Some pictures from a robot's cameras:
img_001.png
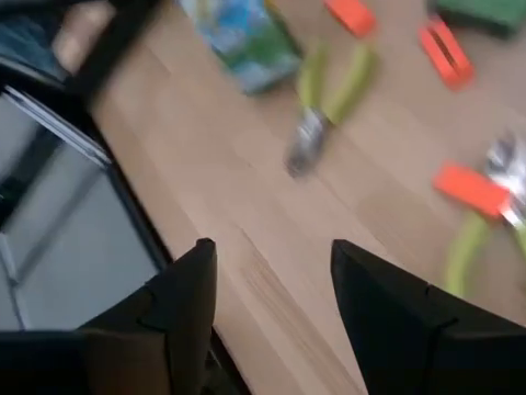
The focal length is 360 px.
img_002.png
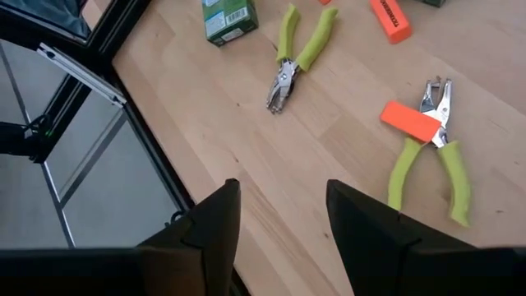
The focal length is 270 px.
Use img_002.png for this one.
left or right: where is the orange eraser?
Right
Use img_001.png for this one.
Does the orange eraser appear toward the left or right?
Right
